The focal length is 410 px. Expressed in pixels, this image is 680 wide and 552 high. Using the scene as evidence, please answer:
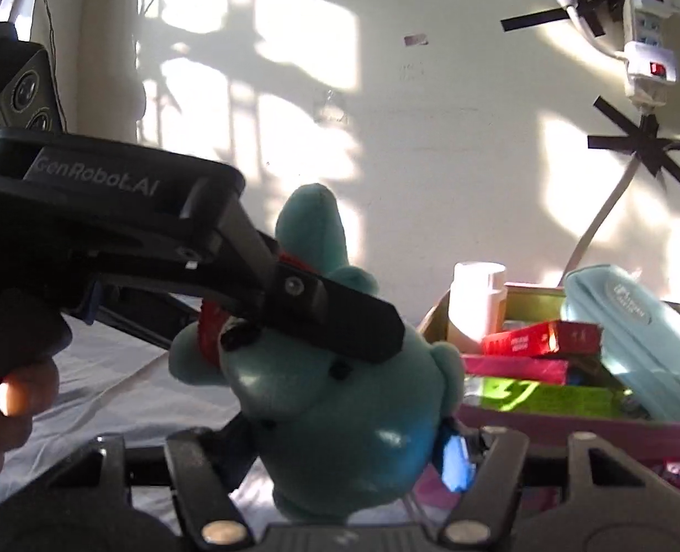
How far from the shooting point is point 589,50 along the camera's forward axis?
0.392m

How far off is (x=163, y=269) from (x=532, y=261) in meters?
0.488

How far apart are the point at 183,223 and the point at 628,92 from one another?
525mm

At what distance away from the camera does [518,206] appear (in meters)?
0.479

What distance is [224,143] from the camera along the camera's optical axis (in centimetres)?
62.8

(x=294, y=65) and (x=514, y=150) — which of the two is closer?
(x=514, y=150)

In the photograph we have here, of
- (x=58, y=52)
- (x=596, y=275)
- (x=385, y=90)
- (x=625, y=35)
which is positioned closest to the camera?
(x=596, y=275)

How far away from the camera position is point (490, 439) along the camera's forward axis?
0.293ft

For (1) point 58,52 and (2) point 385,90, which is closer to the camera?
(2) point 385,90

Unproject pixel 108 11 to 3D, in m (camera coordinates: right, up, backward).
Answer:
(-0.509, 0.604, -0.666)

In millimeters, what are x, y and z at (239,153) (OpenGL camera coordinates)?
(-159, 196, -622)

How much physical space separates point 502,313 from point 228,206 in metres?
0.310

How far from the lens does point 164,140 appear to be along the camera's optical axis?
2.221ft

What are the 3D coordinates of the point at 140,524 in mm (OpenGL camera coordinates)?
(-32, -38, -51)

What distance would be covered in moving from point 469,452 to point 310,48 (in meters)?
0.588

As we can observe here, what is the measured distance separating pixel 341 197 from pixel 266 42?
281 mm

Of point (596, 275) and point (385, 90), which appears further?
point (385, 90)

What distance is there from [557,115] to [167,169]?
502mm

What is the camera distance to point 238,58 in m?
0.582

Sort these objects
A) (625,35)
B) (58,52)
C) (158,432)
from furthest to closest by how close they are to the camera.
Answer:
(58,52)
(625,35)
(158,432)

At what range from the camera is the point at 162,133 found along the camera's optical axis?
0.674 m

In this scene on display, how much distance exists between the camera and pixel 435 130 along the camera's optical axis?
0.500 metres

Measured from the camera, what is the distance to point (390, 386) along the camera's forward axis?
4.36 inches
